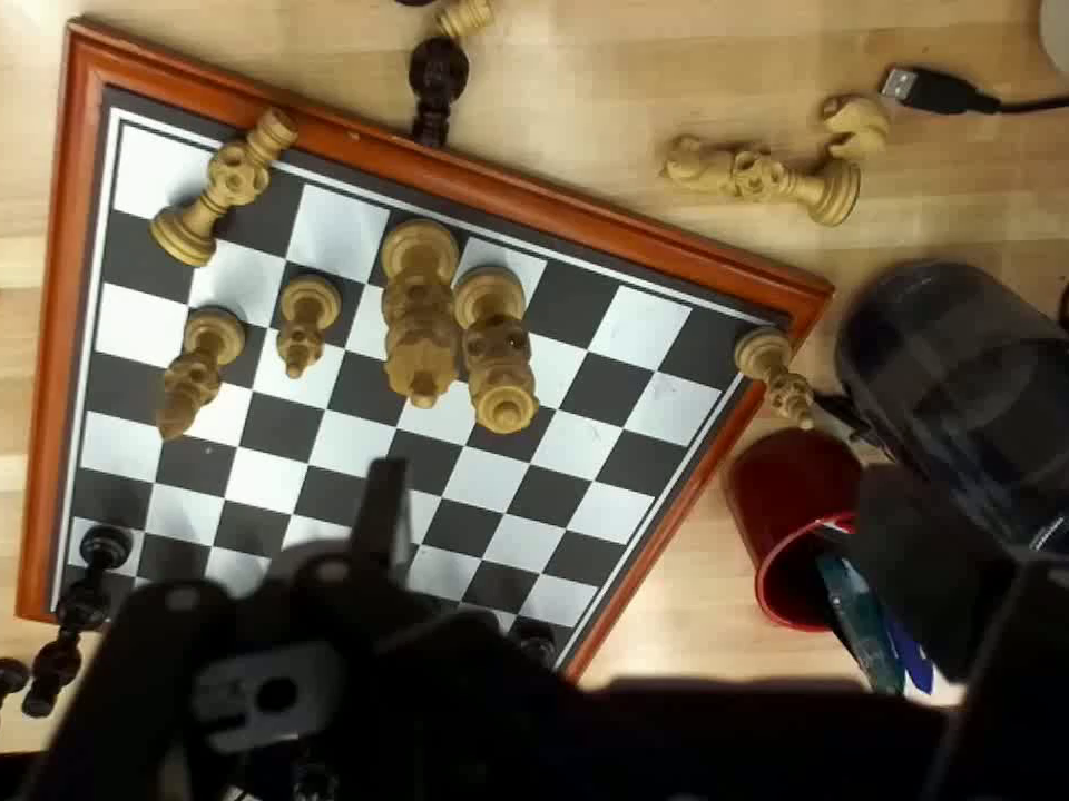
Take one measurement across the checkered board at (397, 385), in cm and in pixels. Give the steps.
Actual size ~ 33.9 cm
Endpoints: (79, 349), (721, 423)
Size in pixels = sqrt((721 - 79)**2 + (423 - 349)**2) = 646 px
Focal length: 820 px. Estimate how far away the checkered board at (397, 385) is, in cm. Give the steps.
Distance = focal length * actual size / size in pixels = 820 * 33.9 / 646 = 43.0 cm
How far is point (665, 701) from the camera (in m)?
0.093
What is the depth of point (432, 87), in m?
0.348
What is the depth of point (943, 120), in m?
0.383
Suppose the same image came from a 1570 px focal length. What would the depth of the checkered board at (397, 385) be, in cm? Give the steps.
Distance = focal length * actual size / size in pixels = 1570 * 33.9 / 646 = 82.4 cm
